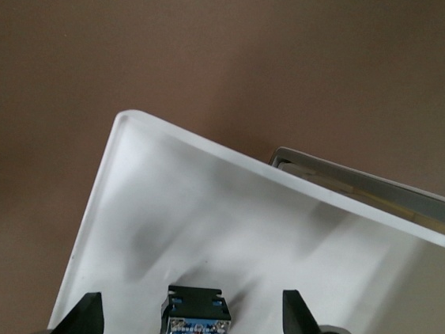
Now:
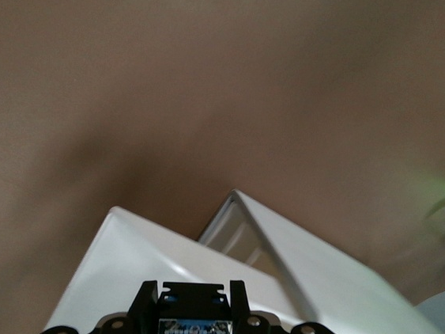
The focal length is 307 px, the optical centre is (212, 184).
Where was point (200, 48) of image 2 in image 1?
out of view
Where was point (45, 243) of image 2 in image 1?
[57, 253]
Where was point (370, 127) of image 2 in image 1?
[434, 45]
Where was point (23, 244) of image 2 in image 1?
[31, 259]
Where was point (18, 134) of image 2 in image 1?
[7, 116]
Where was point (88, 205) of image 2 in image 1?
hidden
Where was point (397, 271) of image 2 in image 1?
out of view
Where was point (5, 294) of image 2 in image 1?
[18, 326]
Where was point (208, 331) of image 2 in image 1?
moved
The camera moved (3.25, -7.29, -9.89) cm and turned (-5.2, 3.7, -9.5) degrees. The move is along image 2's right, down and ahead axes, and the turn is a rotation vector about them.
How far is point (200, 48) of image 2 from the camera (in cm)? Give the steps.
In image 1: out of view, so can't triangulate
Depth by eye ≈ 40.3 cm
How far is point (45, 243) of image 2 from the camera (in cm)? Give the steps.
In image 1: (57, 253)
Lens distortion: small
Without the rotation = (57, 253) rotated by (5.2, -3.7, 9.5) degrees = (26, 198)
Shift in y = 198 - 243 = -45 px
Pixels from centre = 198 - 184 = 14 px
Depth = (focal length · move down - pixels from centre · move ahead) / shift = (307 · (-7.29) - 14 · (-9.89)) / (-45) = (-2238.03 - (-138.46)) / (-45) = -2099.57 / (-45) = 46.7 cm
